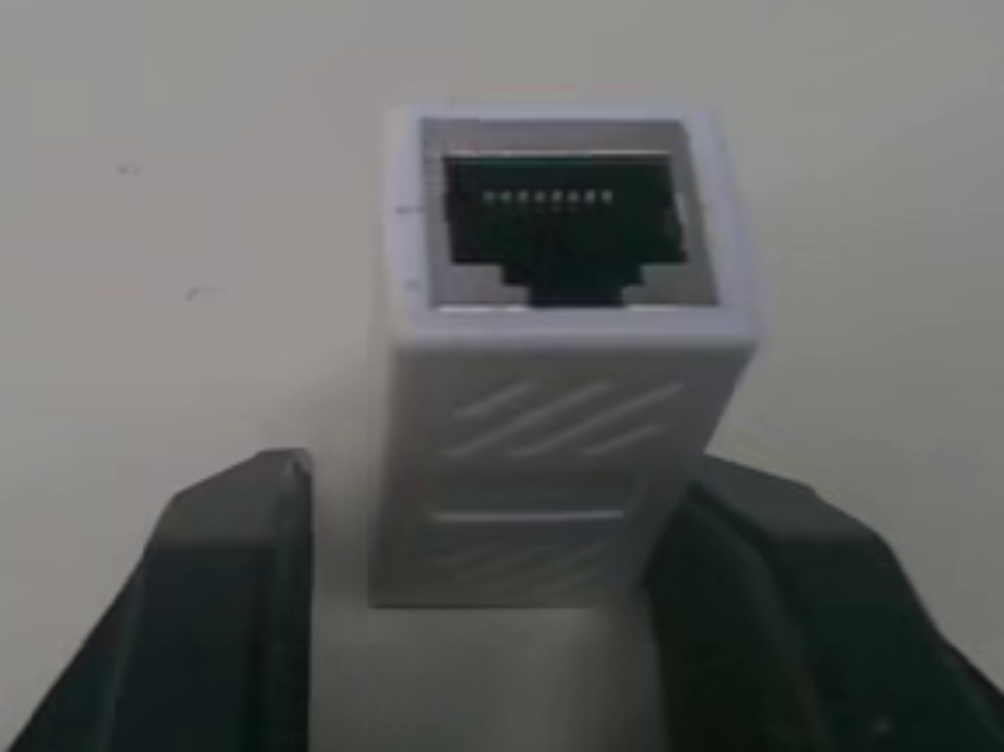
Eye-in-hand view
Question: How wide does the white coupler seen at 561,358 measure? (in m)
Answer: ~0.020 meters

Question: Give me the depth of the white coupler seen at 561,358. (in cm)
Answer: ~7.9 centimeters

